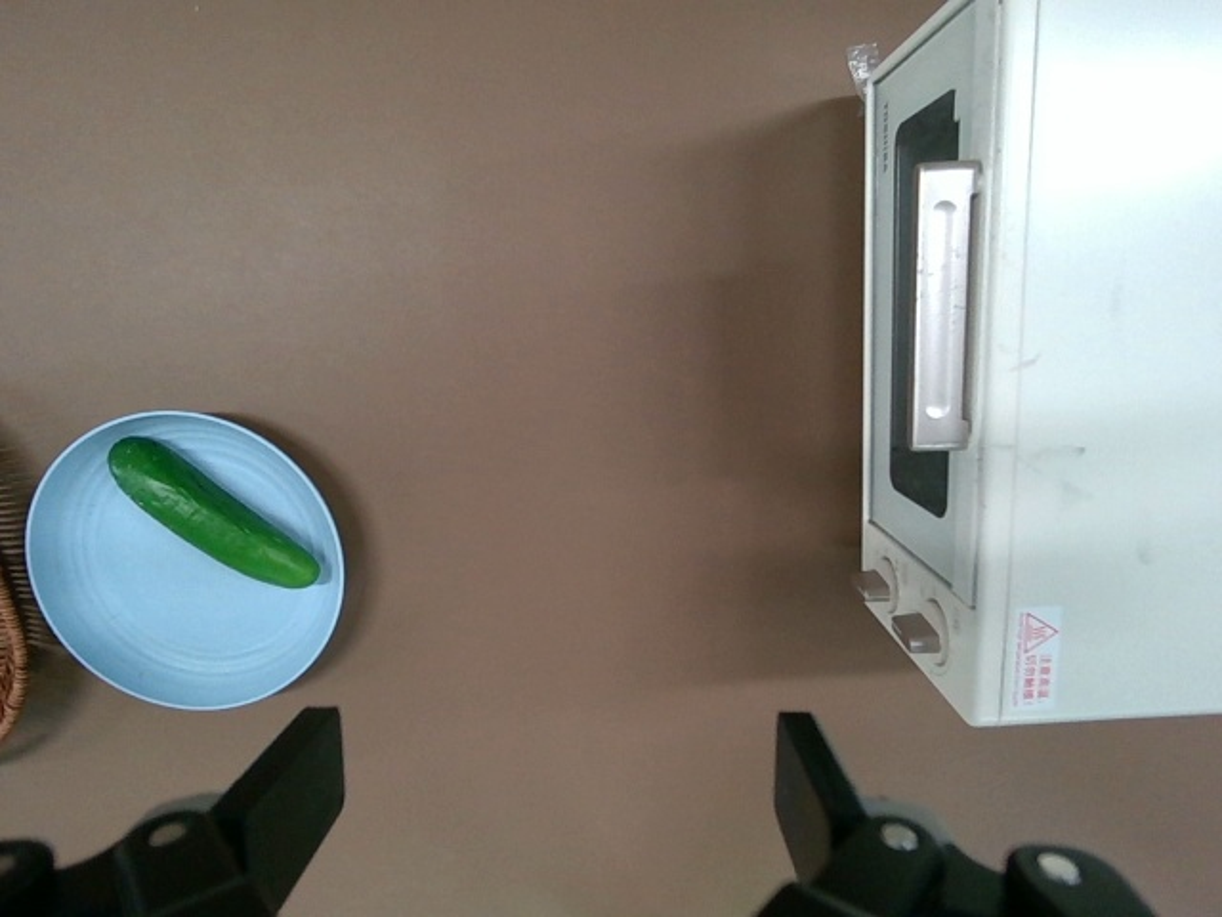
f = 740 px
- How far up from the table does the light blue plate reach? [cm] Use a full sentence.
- As it sits, the light blue plate is 2.2 cm tall.
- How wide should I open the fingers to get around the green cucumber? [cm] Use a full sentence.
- Measured across, the green cucumber comes to 4.1 cm.
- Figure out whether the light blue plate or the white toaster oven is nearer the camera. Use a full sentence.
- Of the white toaster oven and the light blue plate, the lower depth value goes to the white toaster oven.
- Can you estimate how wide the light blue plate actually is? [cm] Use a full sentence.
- Measured across, the light blue plate comes to 22.2 cm.
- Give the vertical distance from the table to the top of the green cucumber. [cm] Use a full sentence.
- Measured up from the table, the highest point of the green cucumber is at 3.8 cm.
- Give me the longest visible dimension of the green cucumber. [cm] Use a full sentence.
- The physical length of the green cucumber comes to roughly 16.0 cm.
